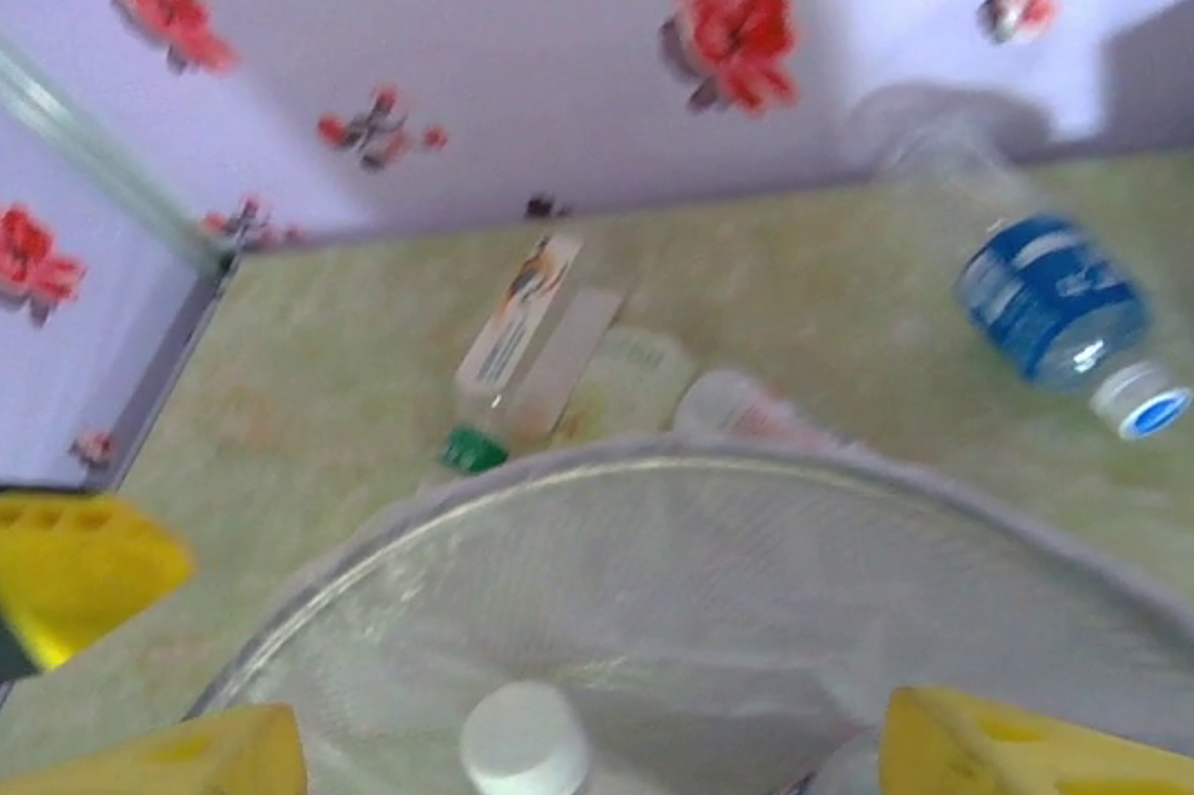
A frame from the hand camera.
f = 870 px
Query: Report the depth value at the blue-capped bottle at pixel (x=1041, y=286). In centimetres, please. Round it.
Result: 41 cm from the camera.
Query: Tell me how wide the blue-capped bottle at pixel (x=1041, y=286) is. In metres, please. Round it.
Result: Somewhere near 0.07 m.
